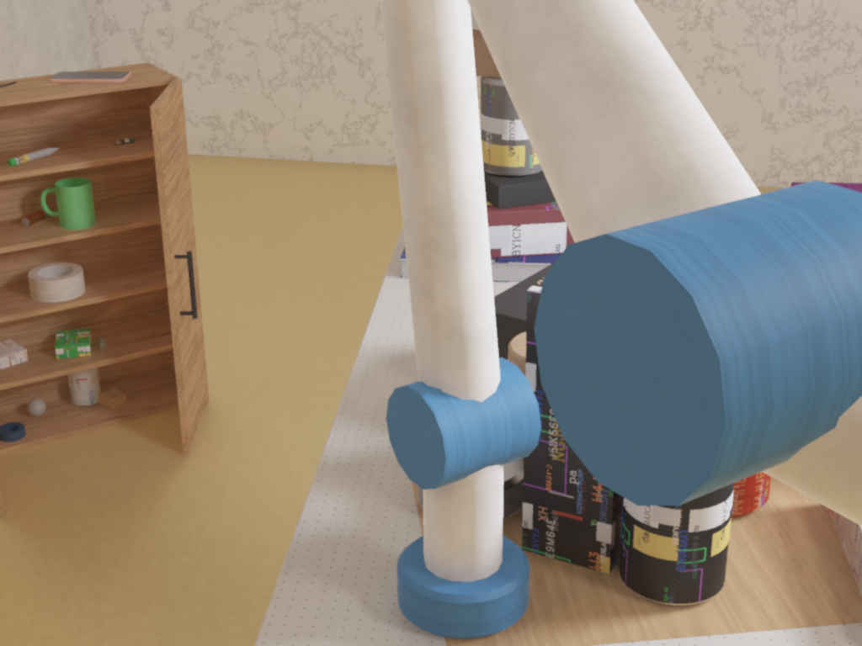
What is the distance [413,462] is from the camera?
840mm

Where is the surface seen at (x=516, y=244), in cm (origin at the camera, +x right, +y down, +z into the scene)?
(9.6, -8.8, 146.6)

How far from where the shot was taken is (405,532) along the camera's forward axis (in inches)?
38.95

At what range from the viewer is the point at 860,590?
910 mm

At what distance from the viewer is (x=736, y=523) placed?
3.267ft

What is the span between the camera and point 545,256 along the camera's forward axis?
147.2cm

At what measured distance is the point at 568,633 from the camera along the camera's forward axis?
872 millimetres

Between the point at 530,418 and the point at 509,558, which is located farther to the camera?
the point at 509,558

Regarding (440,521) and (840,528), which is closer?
(440,521)

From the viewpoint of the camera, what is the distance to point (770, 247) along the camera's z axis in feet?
1.03

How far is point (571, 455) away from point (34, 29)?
397.4 cm

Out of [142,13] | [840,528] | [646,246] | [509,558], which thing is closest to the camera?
[646,246]

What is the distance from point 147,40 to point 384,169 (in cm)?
99.5

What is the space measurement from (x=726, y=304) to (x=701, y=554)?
616 millimetres

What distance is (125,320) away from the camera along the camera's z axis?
300.9 centimetres

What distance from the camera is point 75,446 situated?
280.4 cm

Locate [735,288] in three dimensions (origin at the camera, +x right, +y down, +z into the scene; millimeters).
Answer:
(70, -8, 299)

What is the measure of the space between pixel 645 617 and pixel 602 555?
61 mm

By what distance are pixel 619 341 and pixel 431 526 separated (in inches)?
22.19

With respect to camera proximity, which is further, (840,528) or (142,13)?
(142,13)

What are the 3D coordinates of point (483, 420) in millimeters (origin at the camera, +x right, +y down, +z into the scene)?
(33, 61, 818)

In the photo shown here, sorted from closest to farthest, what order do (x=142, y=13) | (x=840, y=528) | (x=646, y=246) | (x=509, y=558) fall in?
(x=646, y=246) < (x=509, y=558) < (x=840, y=528) < (x=142, y=13)

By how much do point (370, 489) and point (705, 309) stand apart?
77.5cm
